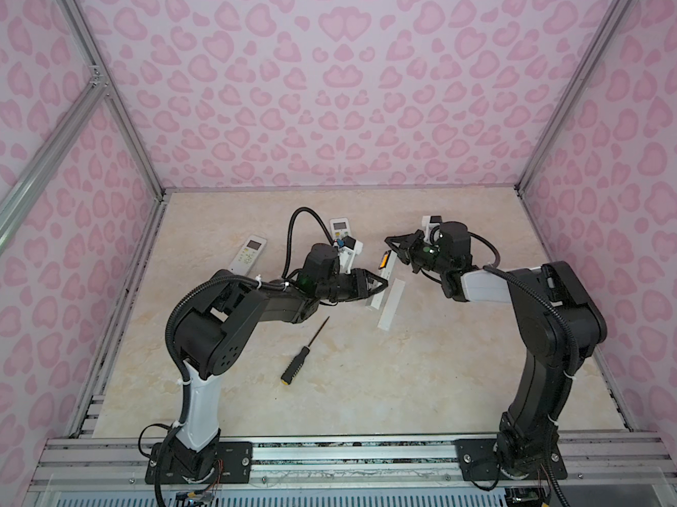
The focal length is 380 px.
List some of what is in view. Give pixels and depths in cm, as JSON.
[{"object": "black handled screwdriver", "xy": [296, 366], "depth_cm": 85.4}, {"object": "aluminium diagonal frame bar", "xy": [58, 138], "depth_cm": 77.5}, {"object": "aluminium front rail", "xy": [64, 464], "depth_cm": 75.8}]
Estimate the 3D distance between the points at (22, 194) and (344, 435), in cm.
76.3
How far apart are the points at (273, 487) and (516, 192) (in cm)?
107.5
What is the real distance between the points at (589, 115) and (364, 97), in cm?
57.8
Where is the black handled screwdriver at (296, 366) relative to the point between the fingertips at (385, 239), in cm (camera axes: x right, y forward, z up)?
-22.3, -12.8, -27.8
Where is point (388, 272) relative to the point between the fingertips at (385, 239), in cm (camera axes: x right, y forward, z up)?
-0.6, -7.1, -7.7
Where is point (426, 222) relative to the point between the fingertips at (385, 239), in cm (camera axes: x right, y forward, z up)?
9.5, -3.3, 4.3
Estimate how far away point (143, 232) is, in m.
1.17
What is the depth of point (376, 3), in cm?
85.3
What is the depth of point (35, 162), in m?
0.73
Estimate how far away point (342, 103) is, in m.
1.04
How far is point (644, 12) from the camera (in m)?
0.81
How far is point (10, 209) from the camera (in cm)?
65.4
